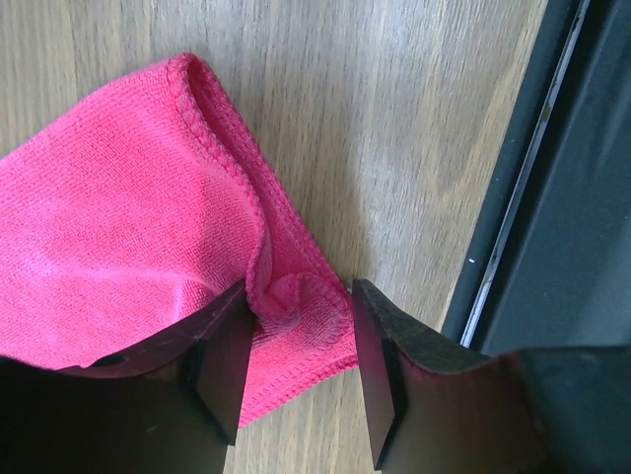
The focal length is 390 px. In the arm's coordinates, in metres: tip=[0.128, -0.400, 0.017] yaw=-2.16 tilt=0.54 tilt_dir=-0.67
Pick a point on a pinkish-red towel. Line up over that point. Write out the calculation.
Pinkish-red towel: pixel (145, 201)
Going straight down, the gripper lands at: (303, 284)
Offset right in the picture ≈ -0.054 m
Offset up in the picture ≈ 0.035 m
Picture right, in the arm's axes = (cos(yaw), sin(yaw)) = (cos(-2.16), sin(-2.16)) = (-0.556, -0.831)
Picture up, in the arm's axes = (-sin(yaw), cos(yaw)) = (0.831, -0.556)
Move = offset right * picture right + offset up * picture up = -0.054 * (-0.556, -0.831) + 0.035 * (0.831, -0.556) = (0.059, 0.025) m
New position = tip + move = (0.128, -0.400) + (0.059, 0.025) = (0.187, -0.375) m
Distance to move = sqrt(0.059^2 + 0.025^2) = 0.064 m
Already lined up (within 0.02 m)? 0.064 >= 0.02, so no
